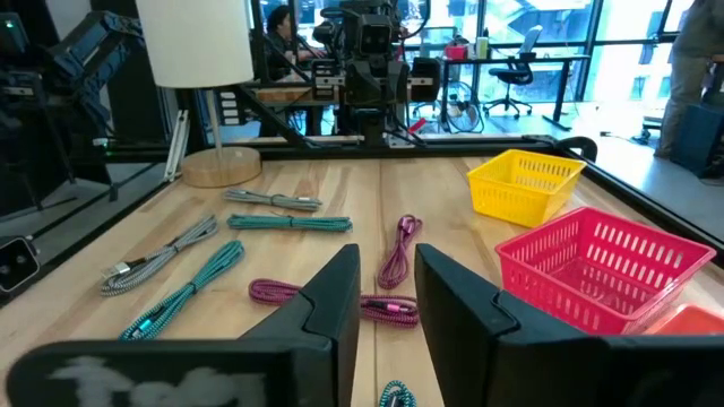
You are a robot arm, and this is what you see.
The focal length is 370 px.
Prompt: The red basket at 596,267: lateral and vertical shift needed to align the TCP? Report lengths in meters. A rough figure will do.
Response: 0.23 m to the right, then 0.14 m down

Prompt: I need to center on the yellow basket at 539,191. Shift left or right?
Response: right

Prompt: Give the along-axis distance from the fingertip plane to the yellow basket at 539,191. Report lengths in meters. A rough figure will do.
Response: approximately 0.32 m

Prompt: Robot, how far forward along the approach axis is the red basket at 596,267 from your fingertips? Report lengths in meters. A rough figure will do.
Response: approximately 0.23 m

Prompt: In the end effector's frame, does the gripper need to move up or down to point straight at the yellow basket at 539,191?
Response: down

